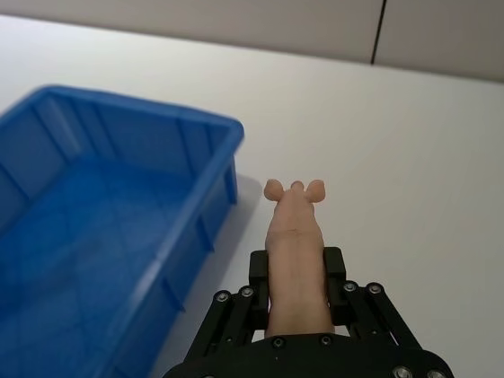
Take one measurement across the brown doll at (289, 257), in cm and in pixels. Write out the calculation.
Actual span ~ 2.4 cm
Edges: (268, 258), (321, 257)
Span in the image = sqrt((321 - 268)**2 + (258 - 257)**2) = 53 px
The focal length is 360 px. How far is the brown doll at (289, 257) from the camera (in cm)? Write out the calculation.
Depth = focal length * actual span / span in the image = 360 * 2.4 / 53 = 16.3 cm
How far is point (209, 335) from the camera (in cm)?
12.6
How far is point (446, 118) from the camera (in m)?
0.388
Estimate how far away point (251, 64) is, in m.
0.460
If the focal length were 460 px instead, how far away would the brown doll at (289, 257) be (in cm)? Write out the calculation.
Depth = focal length * actual span / span in the image = 460 * 2.4 / 53 = 20.8 cm
